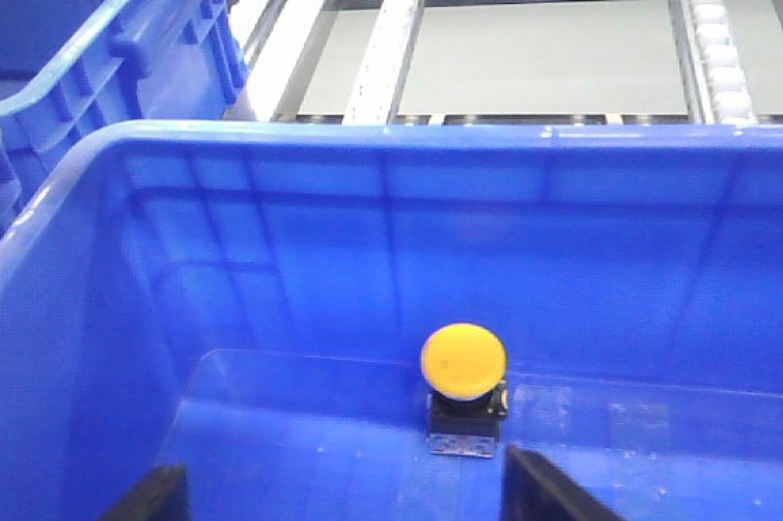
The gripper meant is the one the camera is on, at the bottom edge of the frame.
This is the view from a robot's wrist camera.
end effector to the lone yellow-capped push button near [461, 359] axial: 17.9 centimeters
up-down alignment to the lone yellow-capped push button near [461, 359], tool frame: down by 5.1 centimeters
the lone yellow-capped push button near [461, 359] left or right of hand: right
